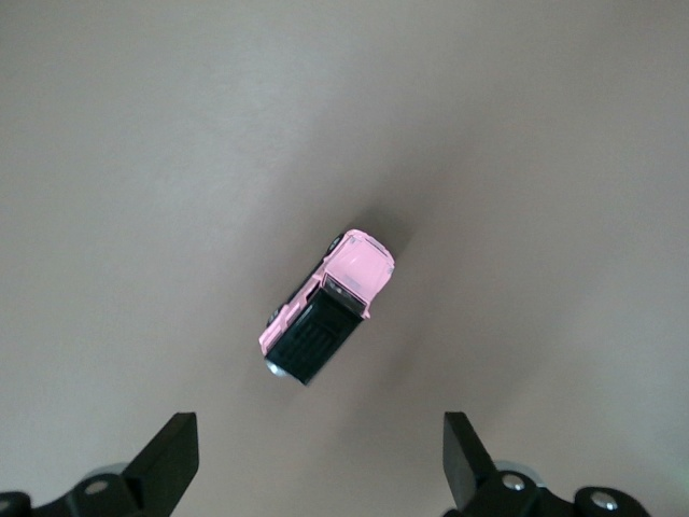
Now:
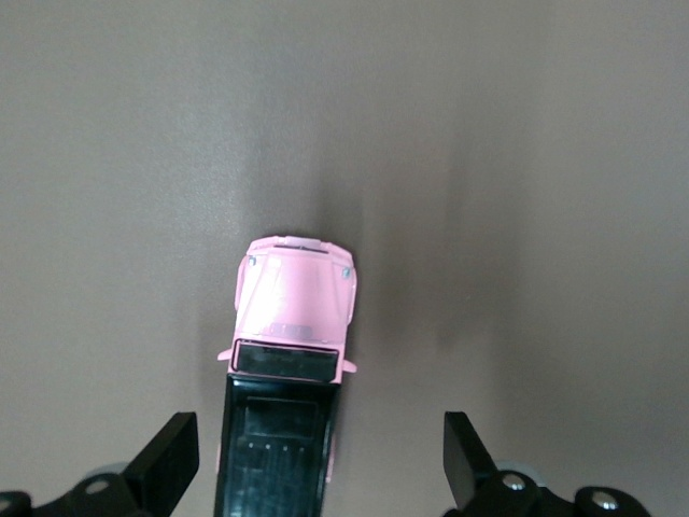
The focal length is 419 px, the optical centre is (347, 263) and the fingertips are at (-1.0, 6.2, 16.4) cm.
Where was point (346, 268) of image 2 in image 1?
[390, 267]
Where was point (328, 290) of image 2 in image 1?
[377, 273]
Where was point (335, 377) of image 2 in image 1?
[362, 314]
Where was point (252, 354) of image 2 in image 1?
[329, 283]
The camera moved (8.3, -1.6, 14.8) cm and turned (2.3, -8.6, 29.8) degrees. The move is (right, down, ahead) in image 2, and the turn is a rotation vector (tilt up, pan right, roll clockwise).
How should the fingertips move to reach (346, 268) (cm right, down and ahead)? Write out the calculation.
Same point in image 1: (390, 267)
Lens distortion: small
Without the rotation = (390, 267) rotated by (-2.3, 8.6, -29.8) degrees = (453, 245)
Parallax in x = 453 - 346 = 107 px
Pixels from centre = 453 - 347 = 106 px
Depth = (focal length · move right - pixels from centre · move ahead) / parallax = (419 · 8.3 - 106 · 14.8) / 107 = (3477.7 - 1568.8) / 107 = 1908.9 / 107 = 17.8 cm
Right of the camera = (x - centre x) · depth / focal length = (346 - 347) · 17.8 / 419 = 0.0 cm
Down from the camera = (y - centre y) · depth / focal length = (268 - 263) · 17.8 / 419 = 0.2 cm
Offset = (right, down, depth) - fingertips = (0.0, 0.2, 17.8) - (-1.0, 6.2, 16.4) = (1.0, -6.0, 1.4) cm
Would closing now pinch that exact spot? no
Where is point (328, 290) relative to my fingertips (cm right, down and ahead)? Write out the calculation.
Same point in image 1: (377, 273)
Lens distortion: small
Without the rotation = (377, 273) rotated by (-2.3, 8.6, -29.8) degrees = (444, 257)
Parallax in x = 444 - 328 = 116 px
Pixels from centre = 444 - 347 = 97 px
Depth = (focal length · move right - pixels from centre · move ahead) / parallax = (419 · 8.3 - 97 · 14.8) / 116 = (3477.7 - 1435.6) / 116 = 2042.1 / 116 = 17.6 cm
Right of the camera = (x - centre x) · depth / focal length = (328 - 347) · 17.6 / 419 = -0.8 cm
Down from the camera = (y - centre y) · depth / focal length = (290 - 263) · 17.6 / 419 = 1.1 cm
Offset = (right, down, depth) - fingertips = (-0.8, 1.1, 17.6) - (-1.0, 6.2, 16.4) = (0.2, -5.1, 1.2) cm
Would closing now pinch that exact spot? no
